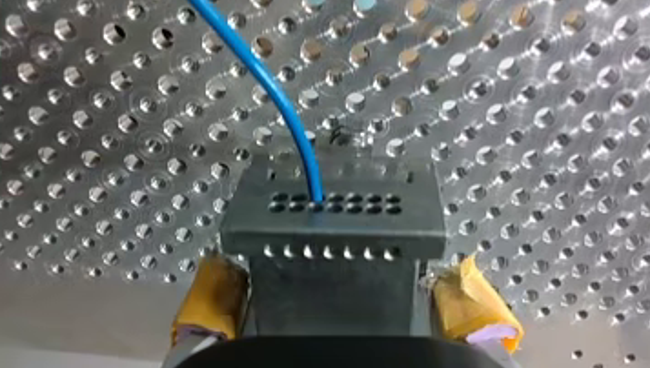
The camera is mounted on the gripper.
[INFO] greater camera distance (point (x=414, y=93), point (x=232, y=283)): Point (x=414, y=93).
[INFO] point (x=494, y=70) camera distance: 22.5 cm.
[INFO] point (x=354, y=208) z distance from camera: 10.6 cm.
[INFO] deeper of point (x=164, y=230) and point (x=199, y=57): Point (x=164, y=230).
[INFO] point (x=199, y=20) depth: 22.2 cm.
